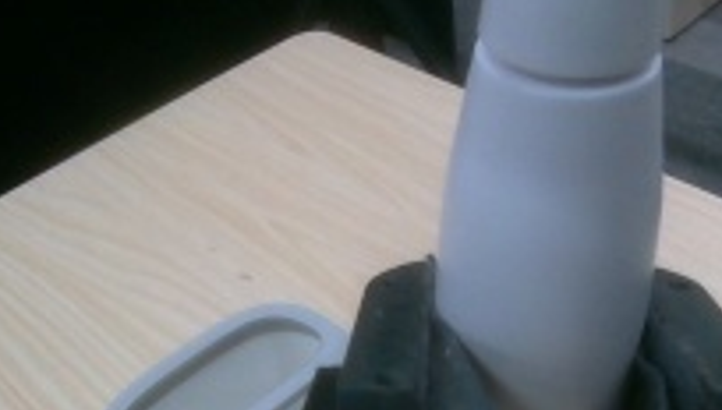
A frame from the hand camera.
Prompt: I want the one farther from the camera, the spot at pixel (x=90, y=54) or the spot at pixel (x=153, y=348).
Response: the spot at pixel (x=90, y=54)

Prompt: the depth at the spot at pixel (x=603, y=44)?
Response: 2.7 inches

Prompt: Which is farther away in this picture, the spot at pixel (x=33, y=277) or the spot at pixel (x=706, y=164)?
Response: the spot at pixel (x=706, y=164)

